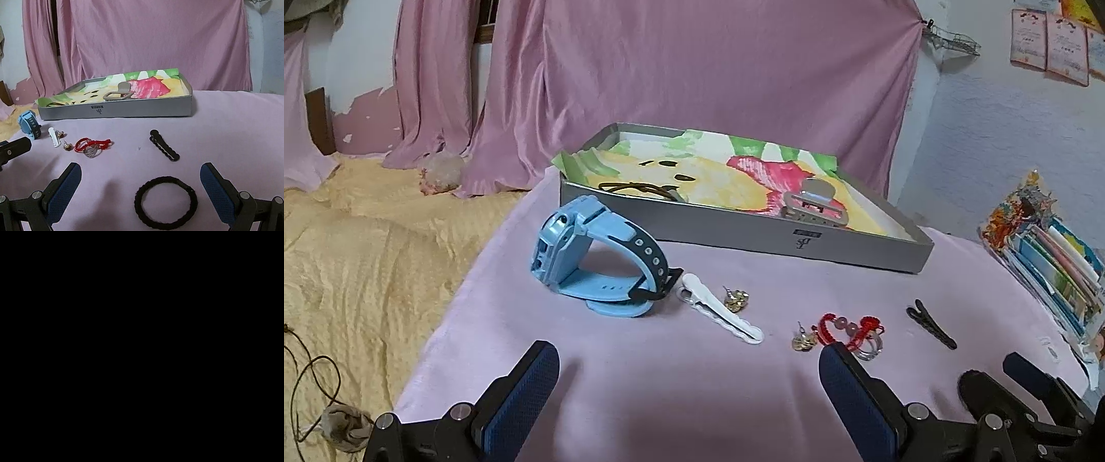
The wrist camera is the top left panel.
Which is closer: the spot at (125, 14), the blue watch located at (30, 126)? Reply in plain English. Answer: The blue watch located at (30, 126) is closest.
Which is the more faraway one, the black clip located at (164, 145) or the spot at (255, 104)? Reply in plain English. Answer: The farther one is the spot at (255, 104).
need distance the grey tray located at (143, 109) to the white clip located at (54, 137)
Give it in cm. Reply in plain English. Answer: Straight line: 16.7 cm.
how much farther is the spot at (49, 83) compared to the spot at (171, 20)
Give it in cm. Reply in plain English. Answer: That's about 55.3 cm.
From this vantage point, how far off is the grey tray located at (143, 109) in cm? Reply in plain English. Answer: That's 24.3 cm.
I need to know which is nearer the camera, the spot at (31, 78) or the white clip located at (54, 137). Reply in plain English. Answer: Looks like the white clip located at (54, 137).
